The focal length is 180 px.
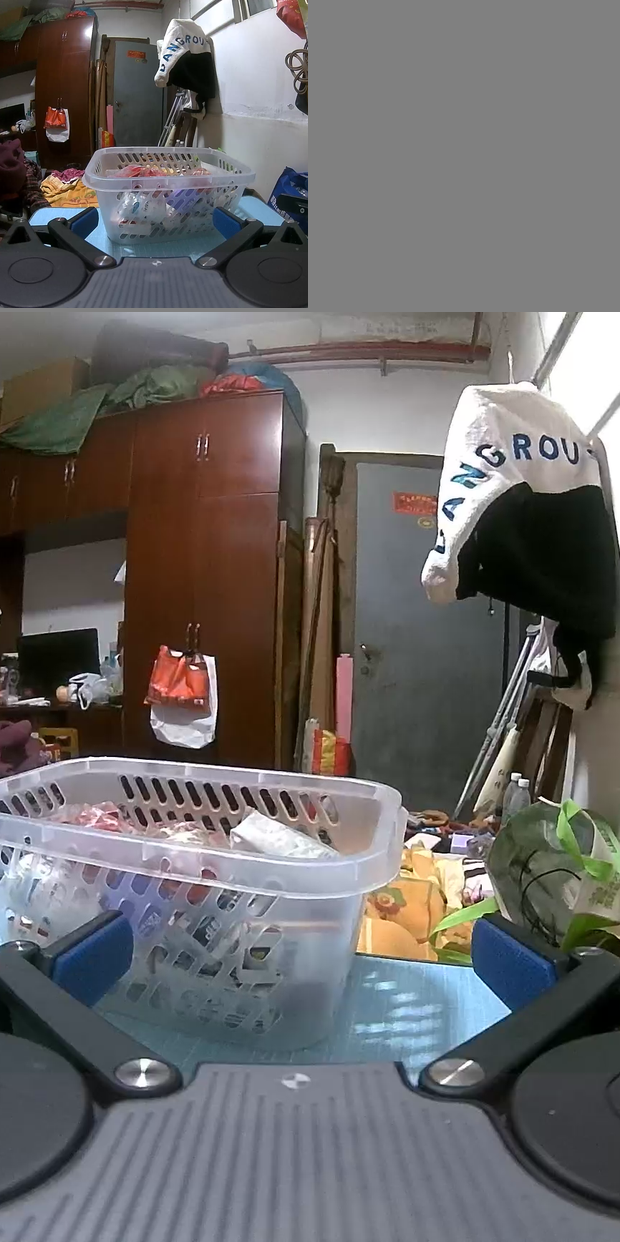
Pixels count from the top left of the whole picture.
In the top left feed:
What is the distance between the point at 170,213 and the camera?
263 millimetres

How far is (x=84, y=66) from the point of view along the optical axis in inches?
77.47

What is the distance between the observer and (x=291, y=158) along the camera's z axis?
25.28 inches

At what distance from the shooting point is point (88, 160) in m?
2.27

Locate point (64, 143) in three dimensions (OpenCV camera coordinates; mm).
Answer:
(-1182, -155, 2137)

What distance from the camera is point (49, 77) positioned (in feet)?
6.13

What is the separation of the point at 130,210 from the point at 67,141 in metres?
2.21

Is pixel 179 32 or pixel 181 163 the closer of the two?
pixel 181 163

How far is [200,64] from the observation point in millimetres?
1202

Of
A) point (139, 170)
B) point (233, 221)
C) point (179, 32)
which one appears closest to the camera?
point (233, 221)

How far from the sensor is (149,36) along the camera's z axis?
2504 mm

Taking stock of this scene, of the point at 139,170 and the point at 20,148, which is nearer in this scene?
the point at 139,170

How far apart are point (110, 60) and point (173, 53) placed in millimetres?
1729

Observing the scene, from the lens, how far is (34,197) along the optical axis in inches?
28.35

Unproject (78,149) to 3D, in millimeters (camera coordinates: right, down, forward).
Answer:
(-999, -68, 2207)

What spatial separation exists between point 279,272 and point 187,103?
59.48 inches

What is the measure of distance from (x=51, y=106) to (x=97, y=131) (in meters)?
0.76

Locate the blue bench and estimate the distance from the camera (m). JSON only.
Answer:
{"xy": [257, 211], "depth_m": 0.374}
